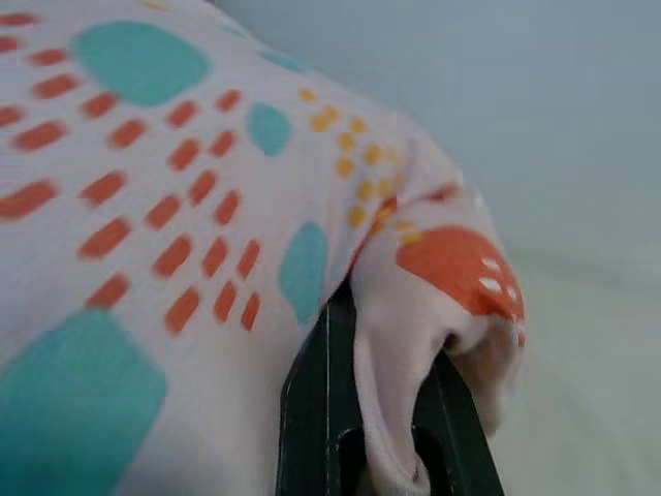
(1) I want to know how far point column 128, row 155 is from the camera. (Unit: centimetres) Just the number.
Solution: 6.8
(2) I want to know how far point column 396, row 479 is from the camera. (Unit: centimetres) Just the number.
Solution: 6.1
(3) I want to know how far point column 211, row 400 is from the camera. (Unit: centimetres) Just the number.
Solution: 6.0
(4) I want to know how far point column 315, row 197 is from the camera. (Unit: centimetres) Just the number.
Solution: 9.3
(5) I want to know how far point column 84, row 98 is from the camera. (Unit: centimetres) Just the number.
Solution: 6.9
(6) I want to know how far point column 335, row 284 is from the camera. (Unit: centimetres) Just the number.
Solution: 8.3
